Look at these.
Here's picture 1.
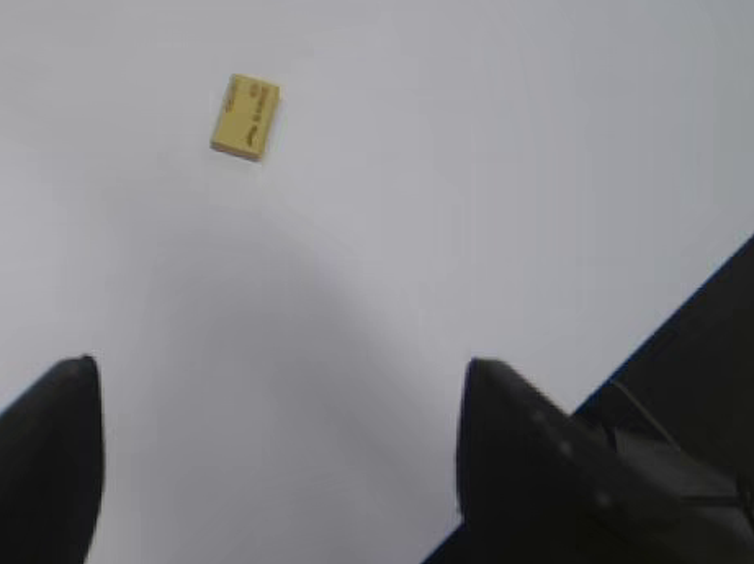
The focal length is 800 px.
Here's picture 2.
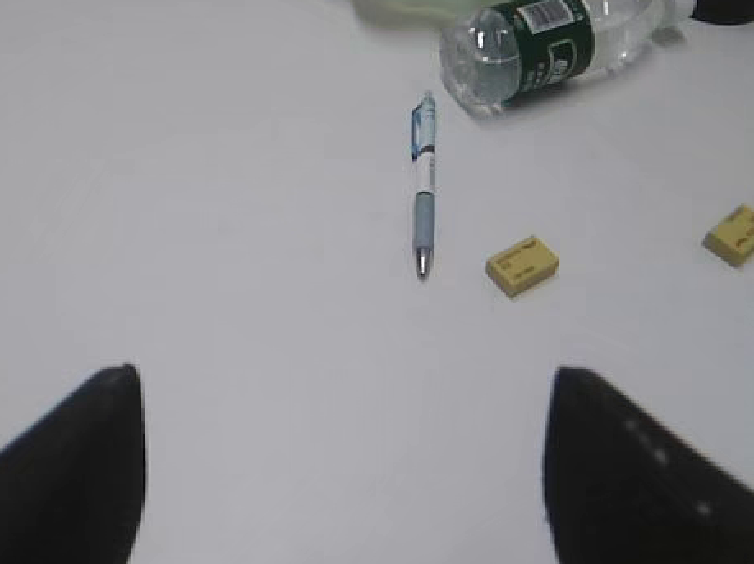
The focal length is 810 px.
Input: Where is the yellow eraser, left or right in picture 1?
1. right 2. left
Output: 2
